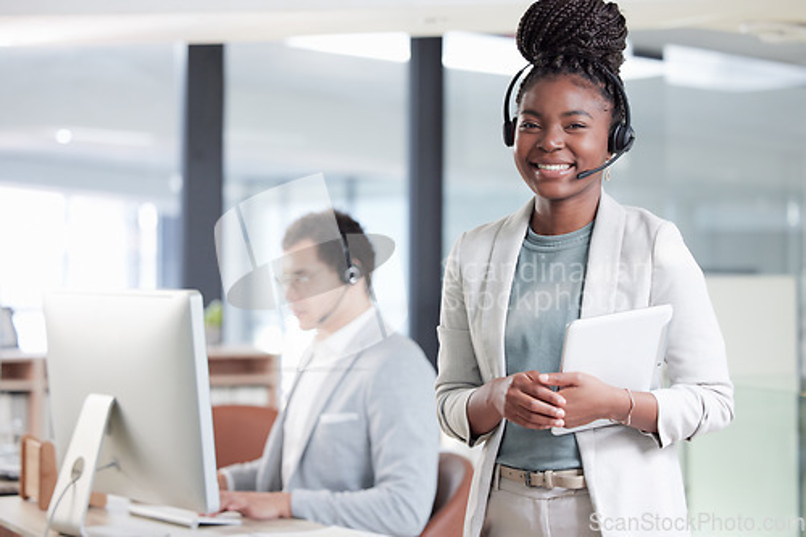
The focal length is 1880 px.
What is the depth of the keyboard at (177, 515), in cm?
346.3
